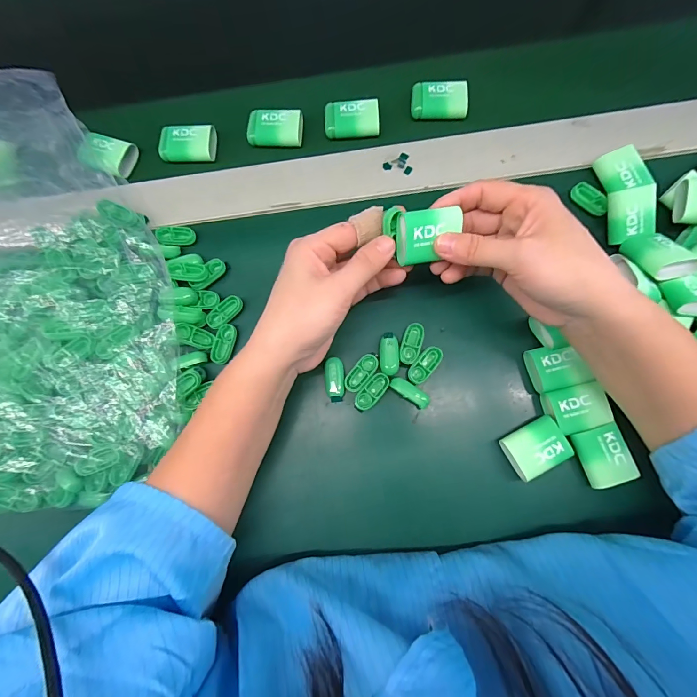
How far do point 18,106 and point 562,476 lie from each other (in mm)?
549

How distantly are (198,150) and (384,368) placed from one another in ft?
0.875

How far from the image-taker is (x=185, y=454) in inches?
8.97

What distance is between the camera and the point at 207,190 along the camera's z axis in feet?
1.118

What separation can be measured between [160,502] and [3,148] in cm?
39.5

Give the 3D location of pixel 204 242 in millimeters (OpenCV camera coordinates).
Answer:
(-130, -96, 325)

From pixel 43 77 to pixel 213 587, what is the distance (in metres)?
0.458

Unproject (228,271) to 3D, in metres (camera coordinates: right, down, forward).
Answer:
(-0.108, -0.069, 0.322)

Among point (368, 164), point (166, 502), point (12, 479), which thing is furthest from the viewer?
point (368, 164)

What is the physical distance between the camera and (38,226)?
257mm

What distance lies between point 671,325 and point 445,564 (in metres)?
0.208

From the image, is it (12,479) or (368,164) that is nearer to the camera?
(12,479)

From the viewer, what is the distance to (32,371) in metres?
0.270

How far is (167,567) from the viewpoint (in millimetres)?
201

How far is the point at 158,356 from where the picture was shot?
0.276 metres

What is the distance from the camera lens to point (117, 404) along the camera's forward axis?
267 mm

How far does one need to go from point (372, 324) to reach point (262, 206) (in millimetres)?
152

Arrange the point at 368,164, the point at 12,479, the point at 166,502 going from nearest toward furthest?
the point at 166,502 → the point at 12,479 → the point at 368,164

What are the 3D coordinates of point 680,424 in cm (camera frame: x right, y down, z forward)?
(20.6, 4.7, 22.2)

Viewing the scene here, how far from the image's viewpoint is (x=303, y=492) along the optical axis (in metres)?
0.291

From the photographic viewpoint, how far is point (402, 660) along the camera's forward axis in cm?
17.5

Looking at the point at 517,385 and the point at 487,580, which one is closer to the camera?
the point at 487,580

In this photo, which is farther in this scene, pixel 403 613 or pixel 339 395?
pixel 339 395
